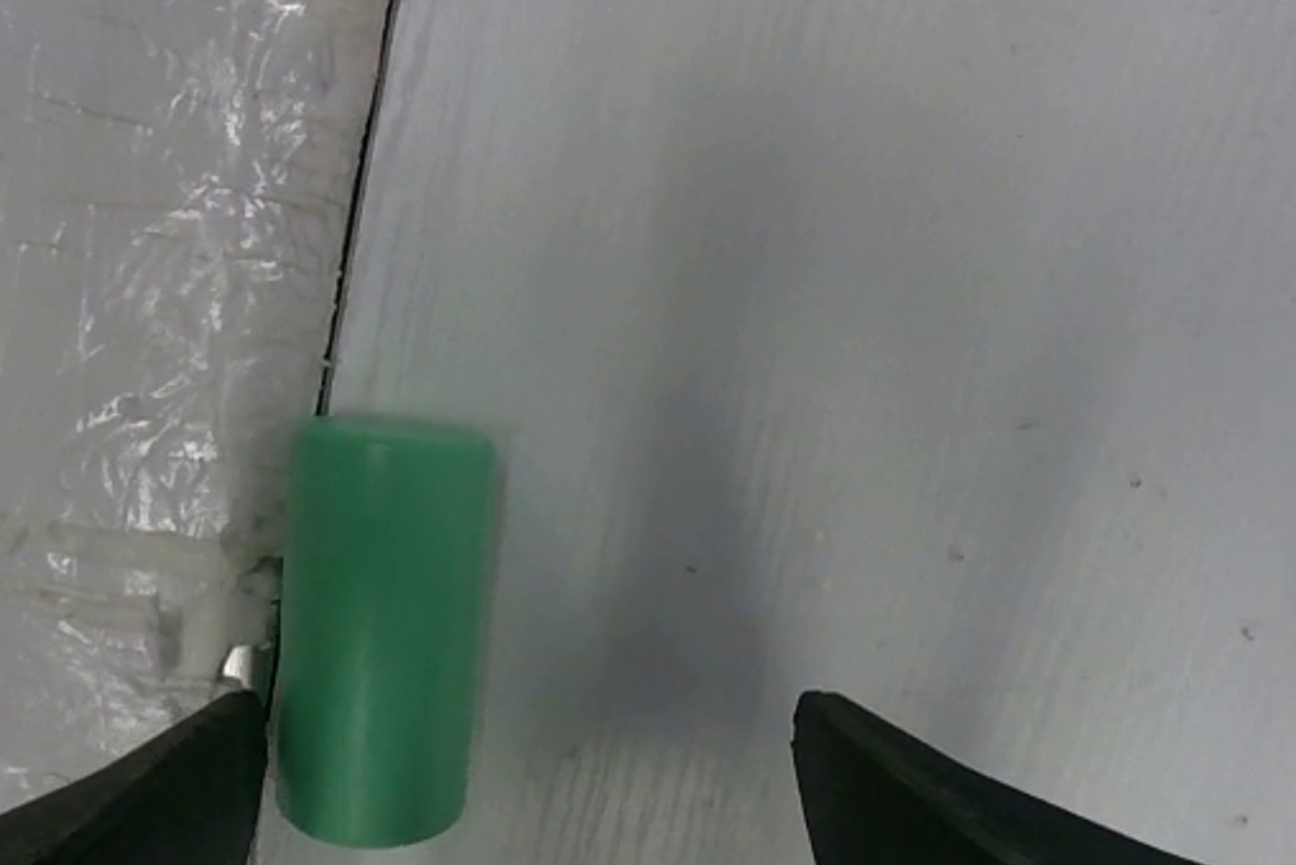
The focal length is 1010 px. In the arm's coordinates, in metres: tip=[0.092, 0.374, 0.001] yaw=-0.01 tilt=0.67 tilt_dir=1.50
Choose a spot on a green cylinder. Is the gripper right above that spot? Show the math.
Green cylinder: at (391, 503)
Spot straight below the gripper: (532, 659)
Offset right in the image ≈ -0.019 m
Offset up in the image ≈ 0.030 m
Image right, in the arm's axes = (cos(yaw), sin(yaw)) = (cos(-0.01), sin(-0.01)) = (1.000, -0.010)
Image up, in the arm's axes = (-sin(yaw), cos(yaw)) = (0.010, 1.000)
Move = offset right · image right + offset up · image up = -0.019 · (1.000, -0.010) + 0.030 · (0.010, 1.000) = (-0.019, 0.030) m
New position = tip + move = (0.092, 0.374) + (-0.019, 0.030) = (0.073, 0.404) m
Length of the move = √((-0.019)² + 0.030²) = 0.036 m
Lined up (within 0.02 m)? 0.036 ≥ 0.02, so no
